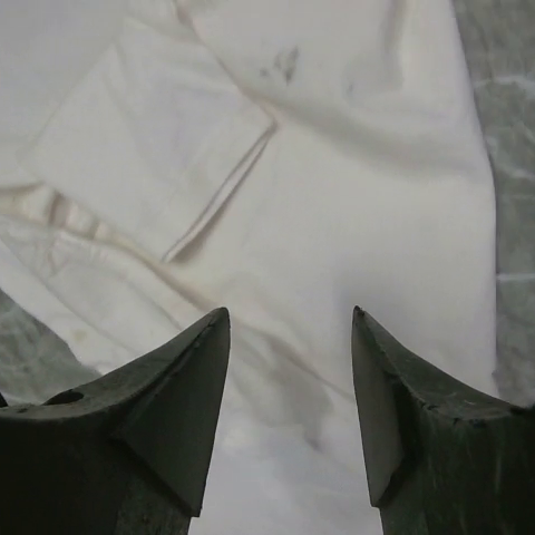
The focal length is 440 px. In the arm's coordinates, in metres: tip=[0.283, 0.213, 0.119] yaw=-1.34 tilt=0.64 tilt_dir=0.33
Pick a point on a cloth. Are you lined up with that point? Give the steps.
Cloth: pixel (145, 200)
Where the gripper would land if lowered straight down: (310, 252)
Error right in the image ≈ -0.096 m
Error up in the image ≈ 0.031 m
Image right, in the arm's axes = (cos(yaw), sin(yaw)) = (cos(-1.34), sin(-1.34)) = (0.229, -0.973)
Image up, in the arm's axes = (-sin(yaw), cos(yaw)) = (0.973, 0.229)
Move = error right · image right + error up · image up = -0.096 · (0.229, -0.973) + 0.031 · (0.973, 0.229) = (0.008, 0.101) m
New position = tip + move = (0.283, 0.213) + (0.008, 0.101) = (0.291, 0.314) m
Length of the move = √(0.008² + 0.101²) = 0.101 m
Lined up (within 0.02 m)? 0.101 ≥ 0.02, so no
